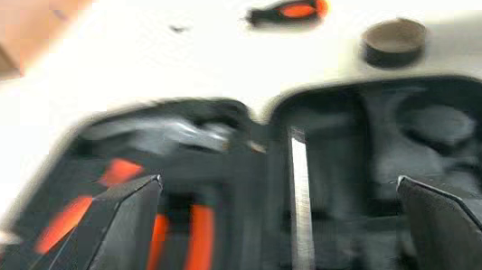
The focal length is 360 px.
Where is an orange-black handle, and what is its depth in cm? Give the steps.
Pixel: (304, 10)
Edges: (246, 18), (327, 6)
Size in pixels = √((327 − 246)² + (18 − 6)²) = 82 px
Actual size ≈ 8.6 cm
Depth = focal length × actual size / size in pixels = 360 × 8.6 / 82 = 37.8 cm
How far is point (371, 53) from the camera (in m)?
0.291
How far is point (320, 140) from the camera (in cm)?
22.6
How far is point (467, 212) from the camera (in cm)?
7.1
